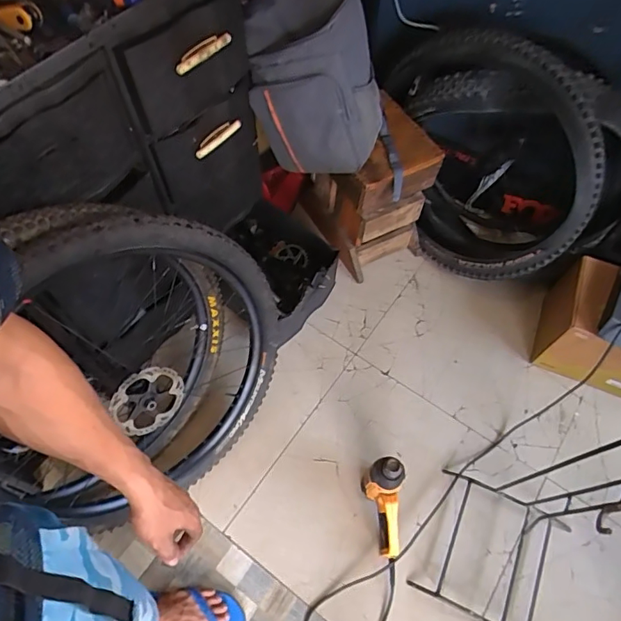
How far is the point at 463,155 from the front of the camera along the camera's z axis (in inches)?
59.74

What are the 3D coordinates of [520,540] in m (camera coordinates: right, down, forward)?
(0.500, 0.549, 1.139)

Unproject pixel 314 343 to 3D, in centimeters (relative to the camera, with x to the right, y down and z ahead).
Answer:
(1.0, 9.7, 140.2)

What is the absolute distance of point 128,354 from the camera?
1135 mm

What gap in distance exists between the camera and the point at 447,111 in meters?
1.26

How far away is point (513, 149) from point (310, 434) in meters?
1.02

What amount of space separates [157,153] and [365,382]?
799 millimetres

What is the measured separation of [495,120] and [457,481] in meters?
0.93

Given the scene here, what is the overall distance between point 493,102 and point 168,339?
97.5cm

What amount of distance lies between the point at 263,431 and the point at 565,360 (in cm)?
84.7

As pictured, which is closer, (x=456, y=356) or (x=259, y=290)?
(x=259, y=290)

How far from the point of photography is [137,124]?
0.92 m

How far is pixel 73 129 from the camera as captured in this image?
748 millimetres

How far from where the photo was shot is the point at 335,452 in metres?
1.27

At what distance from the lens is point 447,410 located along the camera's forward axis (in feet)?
4.31

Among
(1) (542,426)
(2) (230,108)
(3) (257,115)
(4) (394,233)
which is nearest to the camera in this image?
(2) (230,108)

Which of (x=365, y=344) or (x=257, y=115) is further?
(x=365, y=344)

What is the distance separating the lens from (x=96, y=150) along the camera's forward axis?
843 mm

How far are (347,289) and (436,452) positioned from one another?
0.54 m

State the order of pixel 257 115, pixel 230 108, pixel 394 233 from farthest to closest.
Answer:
1. pixel 394 233
2. pixel 257 115
3. pixel 230 108

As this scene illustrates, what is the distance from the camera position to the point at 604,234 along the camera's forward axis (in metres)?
1.25

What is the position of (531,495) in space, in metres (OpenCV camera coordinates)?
(0.535, 0.448, 1.157)

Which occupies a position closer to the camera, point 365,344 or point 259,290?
point 259,290
